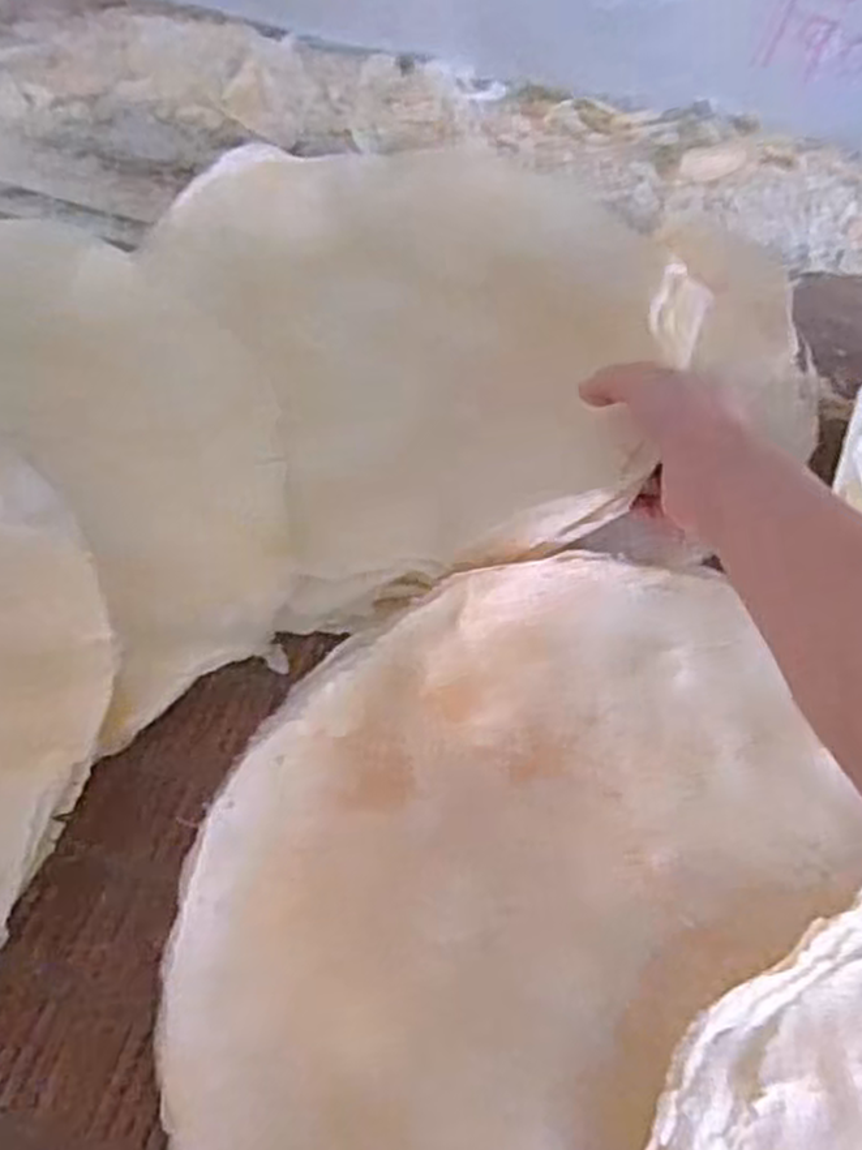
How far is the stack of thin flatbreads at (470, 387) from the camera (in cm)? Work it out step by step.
Edge pixels: (277, 438), (778, 258)
Real span ≈ 31.0 cm
Span in pixels = √((778 - 277)² + (438 - 258)²) = 532 px
Focal length ≈ 1010 px
Depth = focal length · real span / span in pixels = 1010 · 31.0 / 532 = 58.9 cm
